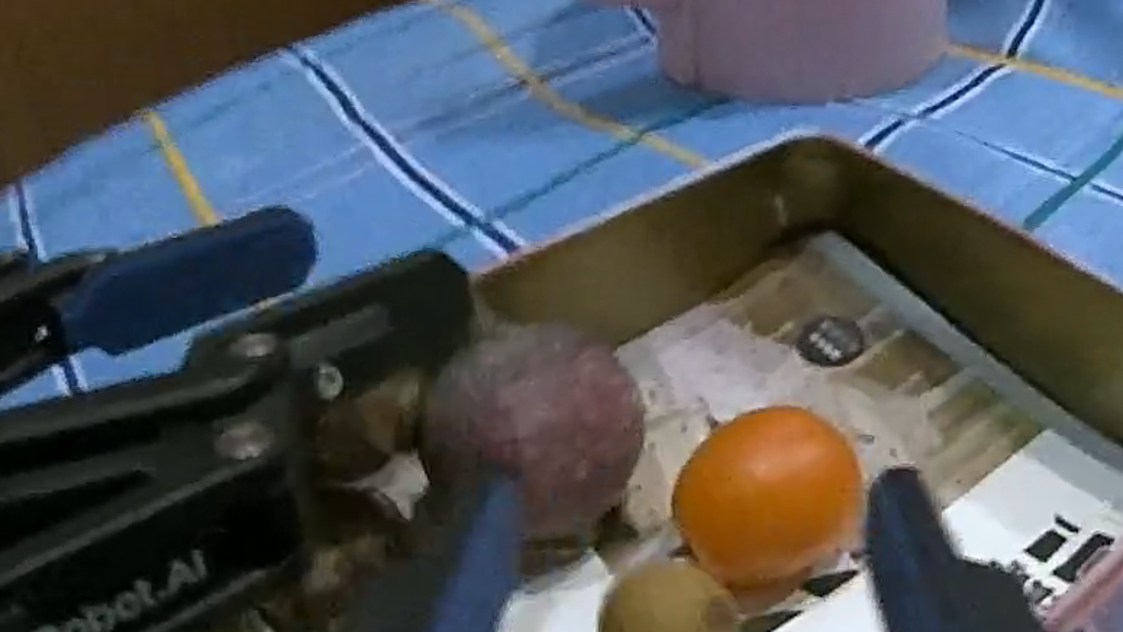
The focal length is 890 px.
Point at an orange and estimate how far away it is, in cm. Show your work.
Location: (770, 496)
Edges: (718, 428), (820, 562)
Size in pixels = sqrt((820 - 718)^2 + (562 - 428)^2) = 168 px
Physical size: about 3.5 cm
Distance = focal length * physical size / size in pixels = 890 * 3.5 / 168 = 18.5 cm
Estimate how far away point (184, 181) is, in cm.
33.7
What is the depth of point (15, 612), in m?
0.062
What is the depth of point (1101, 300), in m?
0.183
